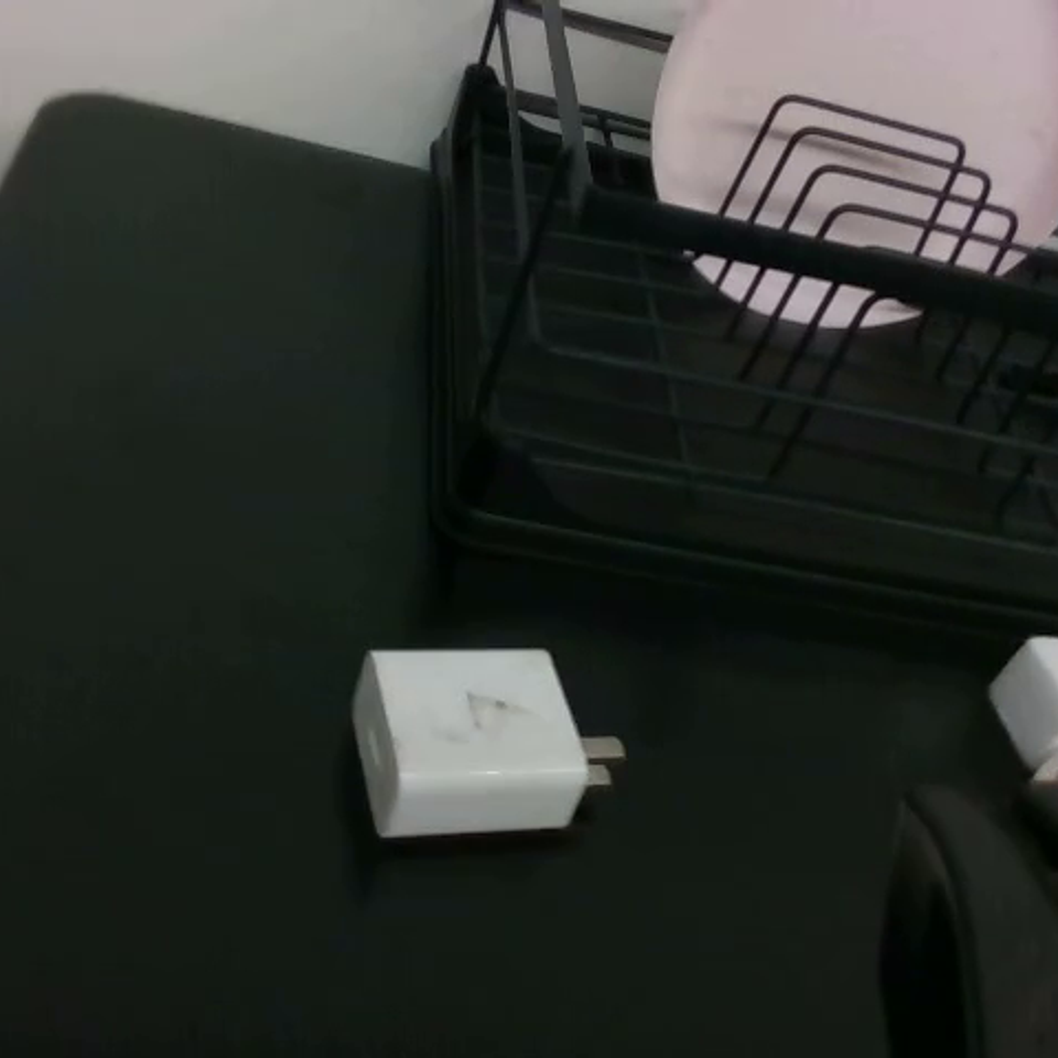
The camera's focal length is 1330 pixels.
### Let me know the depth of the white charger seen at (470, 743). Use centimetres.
34.9

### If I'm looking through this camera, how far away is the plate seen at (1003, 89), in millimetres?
584

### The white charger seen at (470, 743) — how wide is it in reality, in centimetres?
5.0

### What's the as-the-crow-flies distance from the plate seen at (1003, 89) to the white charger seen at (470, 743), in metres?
0.413

